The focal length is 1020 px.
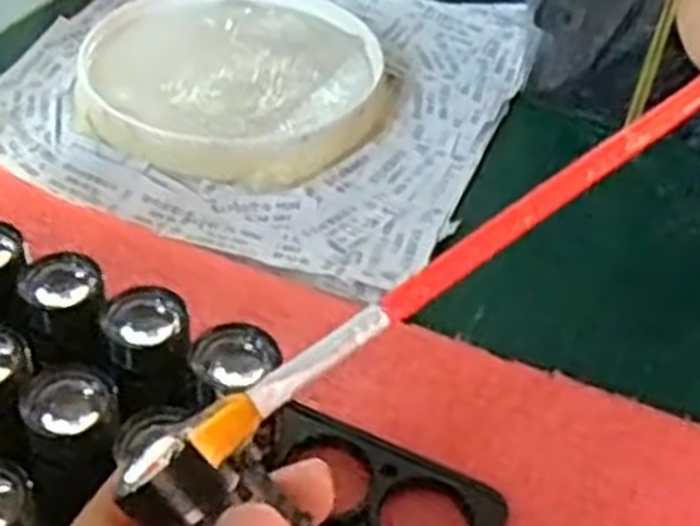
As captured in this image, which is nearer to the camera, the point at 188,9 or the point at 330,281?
the point at 330,281

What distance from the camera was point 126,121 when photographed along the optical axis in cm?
36.5

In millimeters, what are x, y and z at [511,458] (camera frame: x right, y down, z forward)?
(42, 52, 280)

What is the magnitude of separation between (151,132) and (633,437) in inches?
7.44

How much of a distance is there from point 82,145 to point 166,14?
0.083 metres

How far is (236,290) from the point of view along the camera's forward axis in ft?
1.039

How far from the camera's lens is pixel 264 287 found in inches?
12.54

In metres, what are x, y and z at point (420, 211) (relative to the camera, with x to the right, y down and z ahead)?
(0.024, -0.018, 0.364)

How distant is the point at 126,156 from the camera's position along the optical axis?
0.371 meters

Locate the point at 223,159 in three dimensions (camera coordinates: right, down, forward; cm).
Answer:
(-4.5, -3.7, 36.1)

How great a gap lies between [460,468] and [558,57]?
0.187 m

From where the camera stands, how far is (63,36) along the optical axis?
43.5cm

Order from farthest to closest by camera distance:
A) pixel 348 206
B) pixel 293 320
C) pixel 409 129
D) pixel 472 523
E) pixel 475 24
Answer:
pixel 475 24
pixel 409 129
pixel 348 206
pixel 293 320
pixel 472 523

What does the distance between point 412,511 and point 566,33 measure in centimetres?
20.5

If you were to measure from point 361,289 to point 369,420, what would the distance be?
5.6 centimetres

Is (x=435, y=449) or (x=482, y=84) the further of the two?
(x=482, y=84)

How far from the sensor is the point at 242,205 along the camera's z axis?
0.359m

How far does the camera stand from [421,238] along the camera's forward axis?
1.157 ft

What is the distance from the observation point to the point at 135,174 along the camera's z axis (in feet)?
1.203

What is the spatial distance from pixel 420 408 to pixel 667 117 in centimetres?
11.9

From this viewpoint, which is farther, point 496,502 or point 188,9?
point 188,9

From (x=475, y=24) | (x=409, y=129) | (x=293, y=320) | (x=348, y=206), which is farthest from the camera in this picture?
(x=475, y=24)

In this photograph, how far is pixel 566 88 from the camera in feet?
1.340
